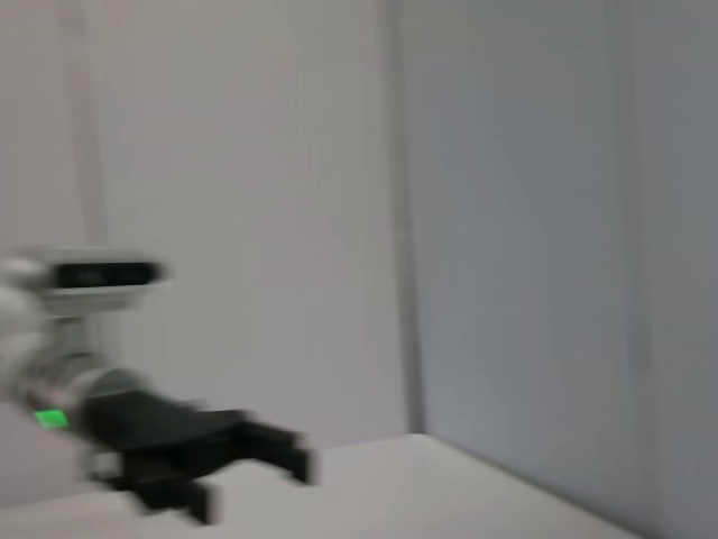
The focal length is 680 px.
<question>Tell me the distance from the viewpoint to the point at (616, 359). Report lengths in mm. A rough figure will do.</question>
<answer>681 millimeters</answer>
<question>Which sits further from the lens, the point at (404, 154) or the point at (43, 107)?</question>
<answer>The point at (404, 154)</answer>
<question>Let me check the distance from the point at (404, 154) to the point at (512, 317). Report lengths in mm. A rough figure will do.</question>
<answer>295 millimeters</answer>
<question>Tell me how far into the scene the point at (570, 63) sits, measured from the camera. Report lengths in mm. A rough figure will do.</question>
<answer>700 millimeters</answer>
